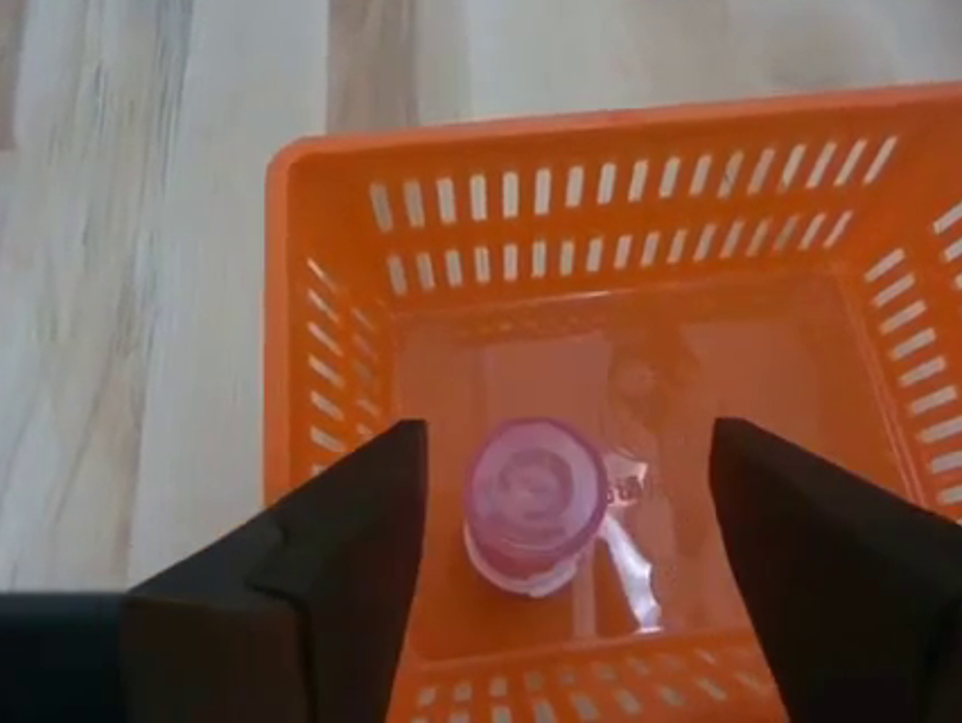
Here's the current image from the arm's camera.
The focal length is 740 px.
Input: If you want to line up with the orange basket at (798, 263), is it a left or a right move?
Output: Right
Input: Approach-axis distance from fingertips to the orange basket at (798, 263), please. Round it.
Output: 4 inches
